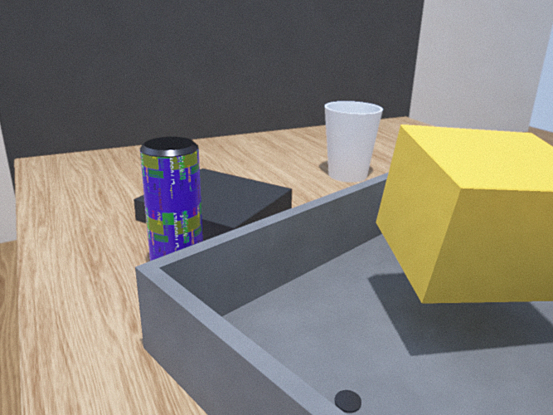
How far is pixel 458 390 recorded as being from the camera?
33.8cm

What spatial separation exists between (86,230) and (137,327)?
0.674ft

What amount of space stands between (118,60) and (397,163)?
598 millimetres

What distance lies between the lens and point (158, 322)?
1.122ft

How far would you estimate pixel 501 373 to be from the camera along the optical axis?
353mm

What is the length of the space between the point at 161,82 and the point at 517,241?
69.6 cm

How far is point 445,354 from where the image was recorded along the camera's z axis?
1.219ft

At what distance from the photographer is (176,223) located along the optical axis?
43.9 cm

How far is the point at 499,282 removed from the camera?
340mm

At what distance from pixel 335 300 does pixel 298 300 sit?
0.034 meters

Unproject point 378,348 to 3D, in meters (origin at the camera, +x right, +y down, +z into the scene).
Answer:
(0.083, 0.114, 0.378)

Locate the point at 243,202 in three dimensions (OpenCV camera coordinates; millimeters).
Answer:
(-40, -7, 572)

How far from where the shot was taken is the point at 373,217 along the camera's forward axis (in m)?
0.534

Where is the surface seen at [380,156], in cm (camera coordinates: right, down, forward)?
(19.1, -9.4, 84.9)

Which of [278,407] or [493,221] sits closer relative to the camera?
[278,407]

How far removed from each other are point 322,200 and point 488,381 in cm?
21.4

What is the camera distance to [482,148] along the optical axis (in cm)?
35.5

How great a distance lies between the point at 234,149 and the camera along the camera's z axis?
86.4cm

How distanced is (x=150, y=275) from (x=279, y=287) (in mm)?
151
